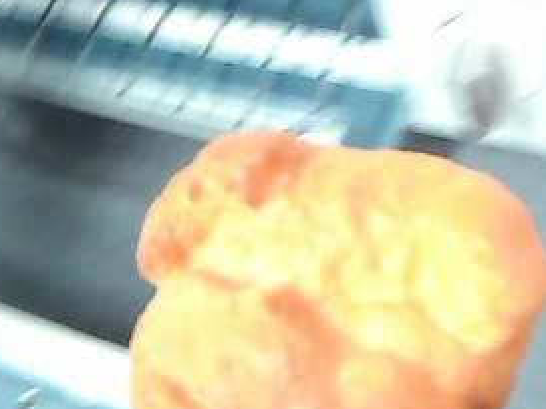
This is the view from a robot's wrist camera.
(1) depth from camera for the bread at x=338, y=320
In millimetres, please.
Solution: The depth is 93 mm.
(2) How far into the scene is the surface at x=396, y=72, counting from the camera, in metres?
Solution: Roughly 0.307 m.
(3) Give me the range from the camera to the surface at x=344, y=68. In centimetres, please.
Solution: Roughly 32.2 cm.
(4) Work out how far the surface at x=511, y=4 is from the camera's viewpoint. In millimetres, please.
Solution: 248 mm or so.
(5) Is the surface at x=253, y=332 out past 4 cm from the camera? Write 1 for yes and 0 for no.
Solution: 1
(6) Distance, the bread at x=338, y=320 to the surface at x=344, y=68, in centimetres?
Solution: The distance is about 23.7 cm.
